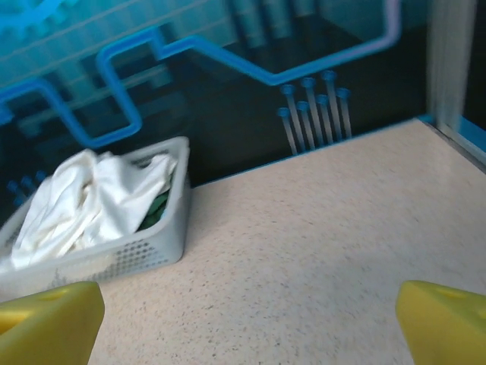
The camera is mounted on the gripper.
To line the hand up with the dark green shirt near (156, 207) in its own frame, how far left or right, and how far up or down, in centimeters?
left by 14.2 centimeters, then down by 16.6 centimeters

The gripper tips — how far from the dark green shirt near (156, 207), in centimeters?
roughly 40.2 centimeters

